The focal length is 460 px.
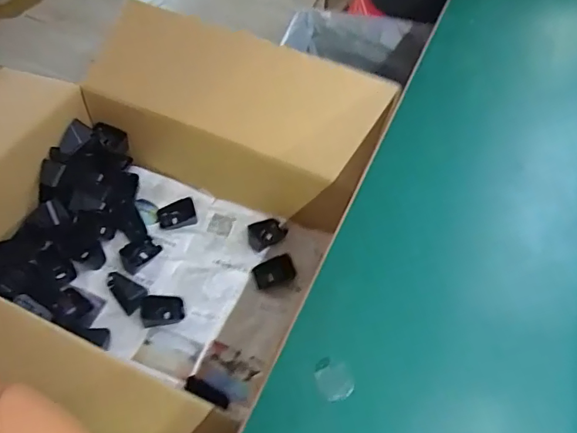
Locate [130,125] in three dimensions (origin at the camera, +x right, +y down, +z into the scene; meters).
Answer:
(-0.276, -0.159, 0.794)

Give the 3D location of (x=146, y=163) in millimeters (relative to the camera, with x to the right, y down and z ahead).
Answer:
(-265, -99, 846)

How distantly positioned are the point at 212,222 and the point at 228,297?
0.491 ft

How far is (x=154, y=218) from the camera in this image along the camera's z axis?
80.9cm

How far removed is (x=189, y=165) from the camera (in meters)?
0.789

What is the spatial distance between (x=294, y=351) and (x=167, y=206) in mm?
466

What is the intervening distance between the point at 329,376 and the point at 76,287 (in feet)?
1.633

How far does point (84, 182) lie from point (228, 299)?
13.17 inches

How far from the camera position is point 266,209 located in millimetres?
791

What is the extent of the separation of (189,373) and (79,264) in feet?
0.882

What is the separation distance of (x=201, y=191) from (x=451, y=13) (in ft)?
1.662

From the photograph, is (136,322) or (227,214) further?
(227,214)

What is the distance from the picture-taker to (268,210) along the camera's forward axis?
2.581 ft

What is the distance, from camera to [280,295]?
739 millimetres

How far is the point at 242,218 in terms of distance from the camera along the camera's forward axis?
826 mm

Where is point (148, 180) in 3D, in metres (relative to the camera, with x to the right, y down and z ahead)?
(-0.261, -0.067, 0.848)

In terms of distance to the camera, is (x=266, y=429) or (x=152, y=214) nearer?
(x=266, y=429)

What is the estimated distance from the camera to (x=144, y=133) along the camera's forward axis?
78.9 cm

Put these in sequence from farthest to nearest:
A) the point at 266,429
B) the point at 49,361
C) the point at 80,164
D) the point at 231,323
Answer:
the point at 80,164 > the point at 231,323 > the point at 49,361 > the point at 266,429

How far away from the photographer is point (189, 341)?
0.692 meters

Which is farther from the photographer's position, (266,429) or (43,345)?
(43,345)

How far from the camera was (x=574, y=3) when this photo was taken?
2.582 feet

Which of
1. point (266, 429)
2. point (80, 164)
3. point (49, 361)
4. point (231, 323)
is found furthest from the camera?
point (80, 164)
